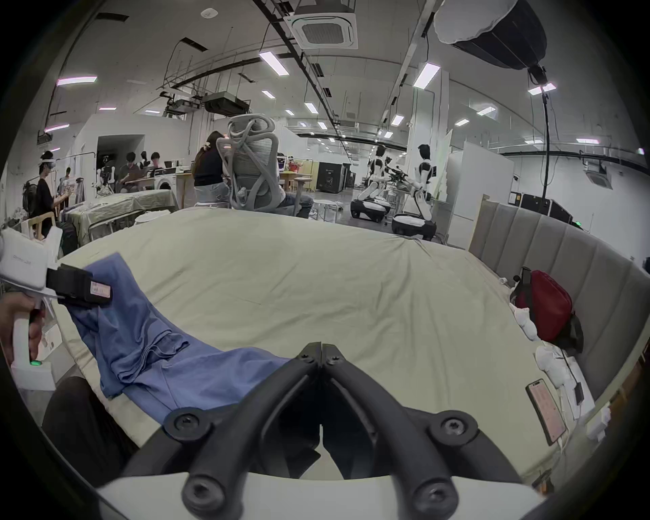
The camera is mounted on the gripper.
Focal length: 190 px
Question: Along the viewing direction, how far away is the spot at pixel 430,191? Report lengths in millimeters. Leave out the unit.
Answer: 2814

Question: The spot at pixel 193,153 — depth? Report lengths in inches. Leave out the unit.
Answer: 214.2

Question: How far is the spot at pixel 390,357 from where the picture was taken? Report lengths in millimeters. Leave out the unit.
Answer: 294

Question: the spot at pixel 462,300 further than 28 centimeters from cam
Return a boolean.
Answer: true

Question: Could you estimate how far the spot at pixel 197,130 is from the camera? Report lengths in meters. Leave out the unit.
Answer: 5.041

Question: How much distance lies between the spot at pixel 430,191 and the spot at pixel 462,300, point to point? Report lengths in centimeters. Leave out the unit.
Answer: 299.9

